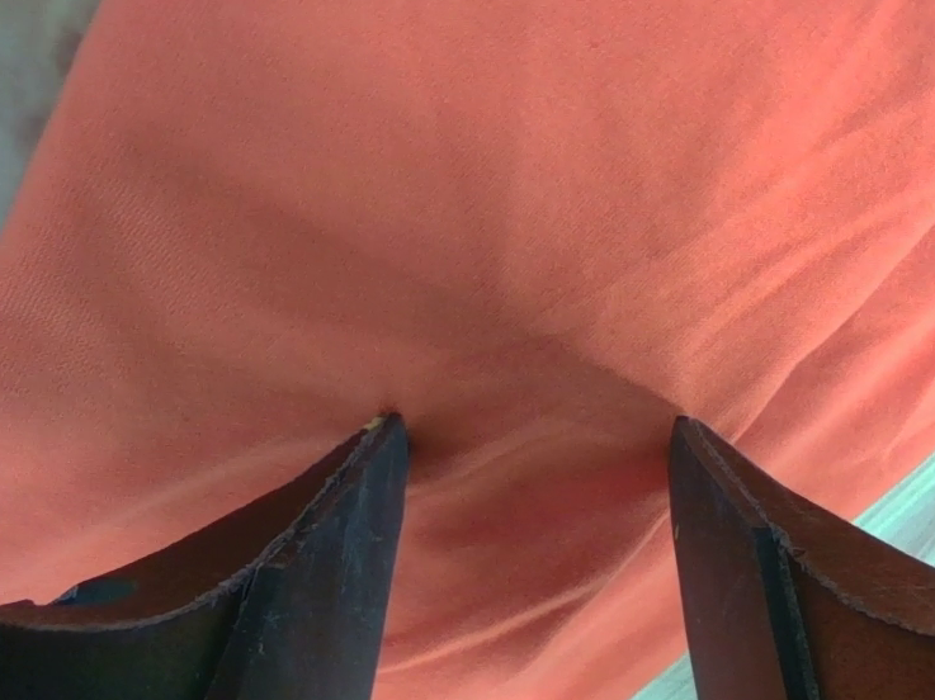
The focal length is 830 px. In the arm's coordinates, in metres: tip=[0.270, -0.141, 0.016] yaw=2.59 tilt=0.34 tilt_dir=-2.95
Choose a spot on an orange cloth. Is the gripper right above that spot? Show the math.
Orange cloth: pixel (544, 157)
Going straight down, the gripper lands at: (531, 427)
Error right in the picture ≈ 0.002 m
Error up in the picture ≈ 0.052 m
Picture right, in the arm's axes = (cos(yaw), sin(yaw)) = (cos(2.59), sin(2.59)) = (-0.852, 0.524)
Picture up, in the arm's axes = (-sin(yaw), cos(yaw)) = (-0.524, -0.852)
Move = error right * picture right + error up * picture up = 0.002 * (-0.852, 0.524) + 0.052 * (-0.524, -0.852) = (-0.029, -0.043) m
Target = tip + move = (0.270, -0.141) + (-0.029, -0.043) = (0.241, -0.184) m
Length of the move = sqrt((-0.029)^2 + (-0.043)^2) = 0.052 m
Lined up (within 0.02 m)? 0.052 >= 0.02, so no
